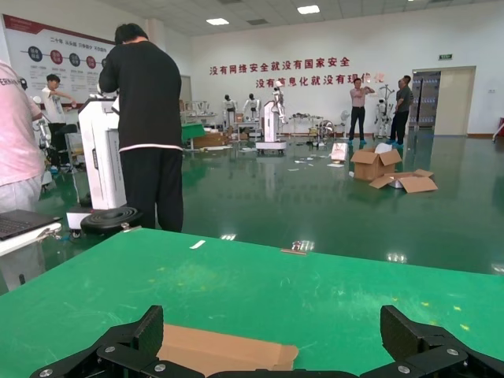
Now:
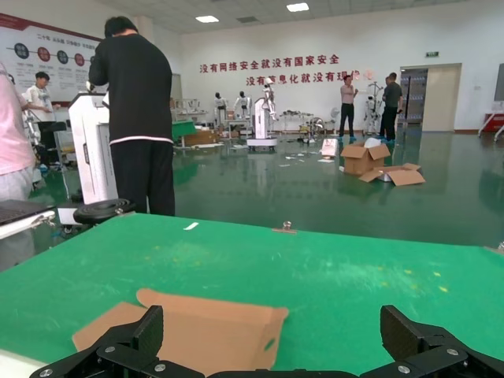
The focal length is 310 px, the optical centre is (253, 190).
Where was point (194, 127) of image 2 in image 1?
[204, 130]
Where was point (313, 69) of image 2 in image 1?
[323, 72]
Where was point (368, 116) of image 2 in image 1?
[379, 120]
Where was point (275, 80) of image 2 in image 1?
[284, 83]
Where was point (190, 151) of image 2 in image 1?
[199, 153]
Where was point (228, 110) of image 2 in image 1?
[238, 112]
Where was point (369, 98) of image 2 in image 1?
[380, 101]
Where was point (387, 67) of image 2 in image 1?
[399, 69]
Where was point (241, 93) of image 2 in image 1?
[250, 95]
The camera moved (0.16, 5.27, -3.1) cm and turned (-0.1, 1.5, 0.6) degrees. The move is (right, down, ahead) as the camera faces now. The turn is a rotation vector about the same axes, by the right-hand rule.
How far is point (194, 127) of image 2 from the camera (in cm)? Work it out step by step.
Same point in image 1: (204, 130)
Lens distortion: small
Corrected for the turn = (204, 130) rotated by (0.1, -1.5, -0.6) degrees = (195, 130)
Parallax in y = 130 - 127 = 3 px, too small to triangulate
Depth by eye: about 691.3 cm
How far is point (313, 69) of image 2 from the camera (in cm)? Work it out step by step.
Same point in image 1: (323, 72)
Lens distortion: small
Corrected for the turn = (323, 72) rotated by (0.1, -1.5, -0.6) degrees = (313, 71)
Parallax in y = 71 - 69 = 2 px, too small to triangulate
Depth by eye: about 675.0 cm
